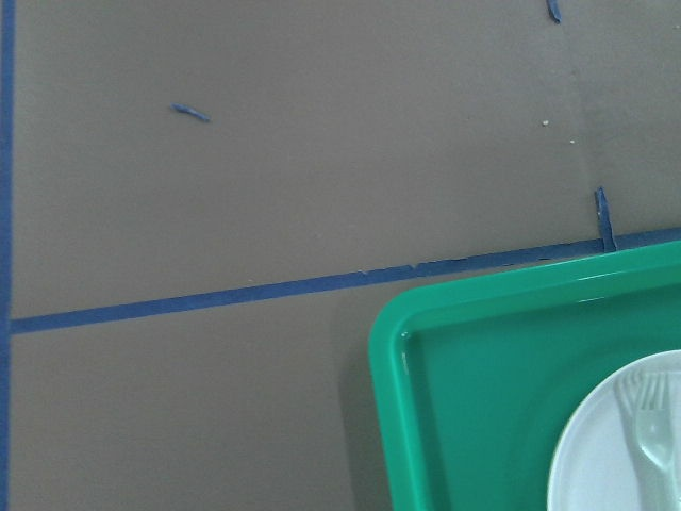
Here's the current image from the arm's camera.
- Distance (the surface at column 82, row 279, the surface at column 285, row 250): 5.3 inches.
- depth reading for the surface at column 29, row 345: 12.5 inches.
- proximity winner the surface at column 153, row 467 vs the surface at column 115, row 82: The surface at column 153, row 467.
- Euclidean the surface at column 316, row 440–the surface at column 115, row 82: 11.2 inches.
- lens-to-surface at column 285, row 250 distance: 13.1 inches.
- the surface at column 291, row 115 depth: 13.8 inches.
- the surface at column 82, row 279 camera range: 12.9 inches.
